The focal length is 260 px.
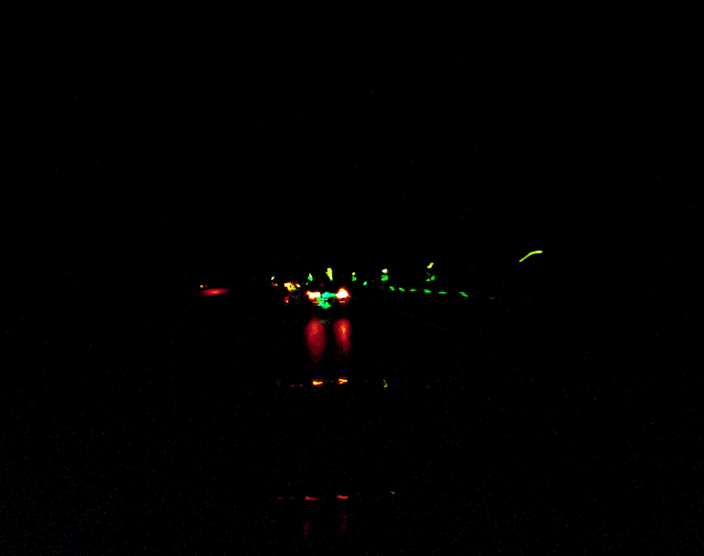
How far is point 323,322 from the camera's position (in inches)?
420

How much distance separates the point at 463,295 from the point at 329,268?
93.1 feet

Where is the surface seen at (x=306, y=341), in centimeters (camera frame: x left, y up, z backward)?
(136, -173, -705)

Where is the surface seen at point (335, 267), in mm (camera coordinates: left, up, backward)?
(3189, 1283, -39336)

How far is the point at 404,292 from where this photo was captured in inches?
779

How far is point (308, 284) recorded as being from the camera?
46.0 m

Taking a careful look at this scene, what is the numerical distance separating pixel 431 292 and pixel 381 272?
29.1ft

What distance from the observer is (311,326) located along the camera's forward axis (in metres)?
9.54

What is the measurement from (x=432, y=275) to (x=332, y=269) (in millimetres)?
24043

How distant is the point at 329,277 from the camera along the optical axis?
1547 inches

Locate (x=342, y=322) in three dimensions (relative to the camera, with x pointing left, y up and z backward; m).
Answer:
(0.56, -1.82, -10.59)

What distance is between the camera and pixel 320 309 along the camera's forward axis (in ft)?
35.7

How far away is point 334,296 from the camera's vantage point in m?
11.1

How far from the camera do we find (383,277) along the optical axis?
24.7 meters

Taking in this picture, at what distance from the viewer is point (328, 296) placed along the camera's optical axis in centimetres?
1107
